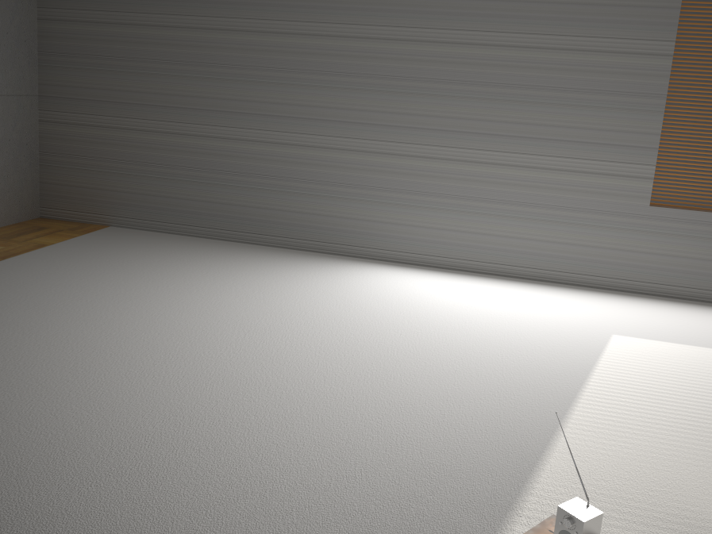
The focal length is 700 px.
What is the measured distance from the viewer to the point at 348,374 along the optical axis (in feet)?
11.3

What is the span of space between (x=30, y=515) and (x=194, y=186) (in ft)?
13.1

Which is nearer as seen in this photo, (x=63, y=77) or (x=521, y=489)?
(x=521, y=489)

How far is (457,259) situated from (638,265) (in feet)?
4.36

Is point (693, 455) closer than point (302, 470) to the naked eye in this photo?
No

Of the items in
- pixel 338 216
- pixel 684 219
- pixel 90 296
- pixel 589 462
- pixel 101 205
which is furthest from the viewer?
pixel 101 205

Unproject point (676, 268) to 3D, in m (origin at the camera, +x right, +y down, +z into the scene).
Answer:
(2.35, 0.01, 5.19)

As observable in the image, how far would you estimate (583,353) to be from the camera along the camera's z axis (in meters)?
3.97

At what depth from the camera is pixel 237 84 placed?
560 centimetres

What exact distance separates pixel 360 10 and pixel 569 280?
2.60 m

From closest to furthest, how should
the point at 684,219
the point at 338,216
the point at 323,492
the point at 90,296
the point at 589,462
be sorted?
the point at 323,492
the point at 589,462
the point at 90,296
the point at 684,219
the point at 338,216

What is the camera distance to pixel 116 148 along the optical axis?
19.6 ft

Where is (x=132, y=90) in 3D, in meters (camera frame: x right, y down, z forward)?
(-1.88, -1.49, 5.82)

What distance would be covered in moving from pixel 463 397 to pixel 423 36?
9.89ft

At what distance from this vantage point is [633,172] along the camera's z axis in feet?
16.7

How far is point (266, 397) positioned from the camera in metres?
3.11

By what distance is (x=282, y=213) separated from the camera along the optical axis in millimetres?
5771

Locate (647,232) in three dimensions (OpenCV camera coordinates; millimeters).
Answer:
(2137, -253, 5176)

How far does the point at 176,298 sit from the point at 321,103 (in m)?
2.05

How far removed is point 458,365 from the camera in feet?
12.0

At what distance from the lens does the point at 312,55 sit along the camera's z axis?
5412 mm

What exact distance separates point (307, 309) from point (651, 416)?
2008mm

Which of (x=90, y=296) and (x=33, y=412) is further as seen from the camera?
(x=90, y=296)
